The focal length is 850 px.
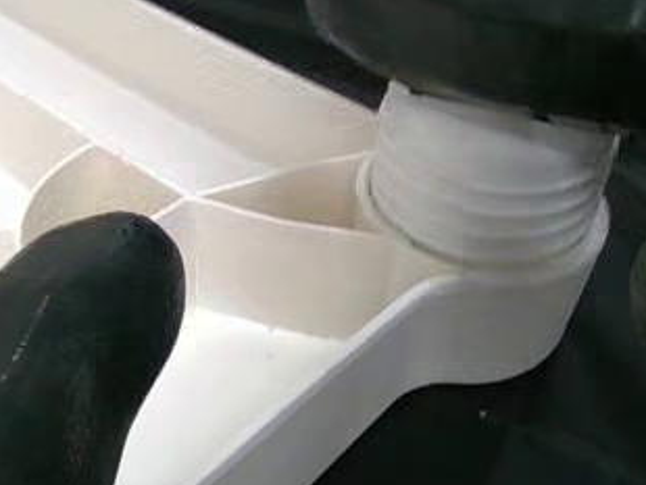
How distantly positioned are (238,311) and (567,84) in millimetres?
99

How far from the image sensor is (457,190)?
16.2 cm

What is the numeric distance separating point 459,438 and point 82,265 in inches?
4.73

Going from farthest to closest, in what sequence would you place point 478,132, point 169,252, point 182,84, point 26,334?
point 182,84 > point 478,132 > point 169,252 > point 26,334

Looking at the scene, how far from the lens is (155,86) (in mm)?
259

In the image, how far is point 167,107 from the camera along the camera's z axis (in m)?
0.26

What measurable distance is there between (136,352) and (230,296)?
0.11m

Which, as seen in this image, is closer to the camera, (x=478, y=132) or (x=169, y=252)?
(x=169, y=252)

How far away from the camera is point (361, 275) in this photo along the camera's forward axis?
182mm

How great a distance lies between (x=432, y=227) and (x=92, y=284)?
0.10 meters

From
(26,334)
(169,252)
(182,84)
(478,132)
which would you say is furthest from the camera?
(182,84)

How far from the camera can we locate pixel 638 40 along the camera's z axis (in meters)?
0.11

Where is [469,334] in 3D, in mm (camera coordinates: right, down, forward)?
(31, 19, 180)

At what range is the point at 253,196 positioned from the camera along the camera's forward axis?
19.3 cm

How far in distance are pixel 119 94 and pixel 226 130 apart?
0.04 metres

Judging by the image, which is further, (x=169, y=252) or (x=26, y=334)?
(x=169, y=252)

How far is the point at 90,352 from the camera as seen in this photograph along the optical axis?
0.243 feet

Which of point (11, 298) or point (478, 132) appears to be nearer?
point (11, 298)

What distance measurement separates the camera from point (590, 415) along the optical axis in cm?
18.9

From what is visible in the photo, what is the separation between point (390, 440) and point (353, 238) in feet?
0.14

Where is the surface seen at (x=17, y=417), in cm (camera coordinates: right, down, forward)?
(-2.3, 1.3, 6.4)

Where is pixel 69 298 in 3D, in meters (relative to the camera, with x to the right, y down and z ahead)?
(-0.023, 0.005, 0.076)

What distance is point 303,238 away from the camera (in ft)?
0.59
